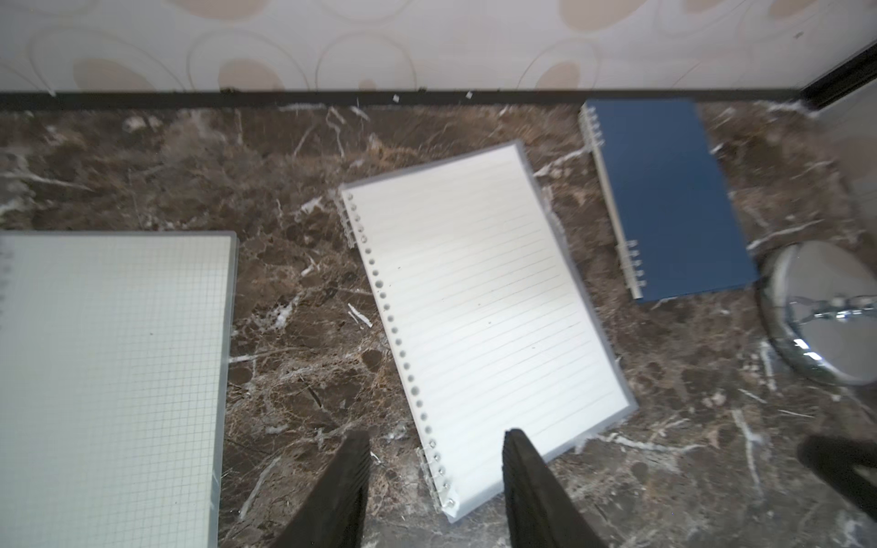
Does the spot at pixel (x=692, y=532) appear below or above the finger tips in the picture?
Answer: below
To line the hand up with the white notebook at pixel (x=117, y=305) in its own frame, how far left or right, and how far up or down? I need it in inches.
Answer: left 9.0 in, then down 1.2 in
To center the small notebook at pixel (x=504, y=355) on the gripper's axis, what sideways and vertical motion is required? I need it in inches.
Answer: right 2.4 in, then down 3.6 in
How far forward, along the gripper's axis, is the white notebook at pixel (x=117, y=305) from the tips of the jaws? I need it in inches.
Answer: ~4.9 in
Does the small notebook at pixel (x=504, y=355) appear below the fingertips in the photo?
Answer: no
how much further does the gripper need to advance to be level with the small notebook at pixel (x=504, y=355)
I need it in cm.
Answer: ~14.6 cm
